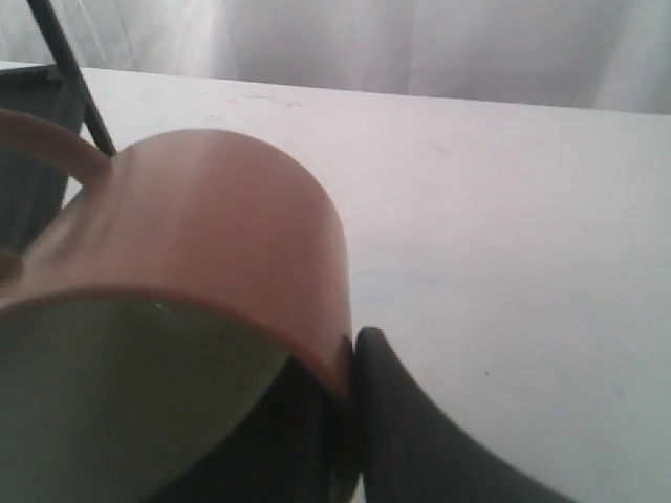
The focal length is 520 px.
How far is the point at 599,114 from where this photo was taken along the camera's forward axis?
62.7cm

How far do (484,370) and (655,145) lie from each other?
36.8cm

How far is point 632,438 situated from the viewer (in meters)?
0.380

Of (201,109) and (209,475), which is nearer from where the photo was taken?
(209,475)

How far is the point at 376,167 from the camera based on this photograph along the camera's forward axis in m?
0.565

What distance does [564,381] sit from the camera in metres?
0.407

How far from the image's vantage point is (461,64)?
2.254 feet

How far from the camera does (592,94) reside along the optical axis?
2.255 feet

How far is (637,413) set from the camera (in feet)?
1.285

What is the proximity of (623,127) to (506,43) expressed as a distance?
6.79 inches

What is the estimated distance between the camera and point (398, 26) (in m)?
0.662

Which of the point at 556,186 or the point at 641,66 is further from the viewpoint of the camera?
the point at 641,66

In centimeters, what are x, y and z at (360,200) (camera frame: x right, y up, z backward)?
(2.7, 3.1, -53.2)

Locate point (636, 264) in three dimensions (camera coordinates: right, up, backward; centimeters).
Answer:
(27.9, -3.1, -48.2)

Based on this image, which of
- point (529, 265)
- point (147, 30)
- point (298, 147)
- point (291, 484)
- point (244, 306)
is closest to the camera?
point (291, 484)

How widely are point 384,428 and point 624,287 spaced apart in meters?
0.462

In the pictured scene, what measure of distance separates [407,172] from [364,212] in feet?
0.252
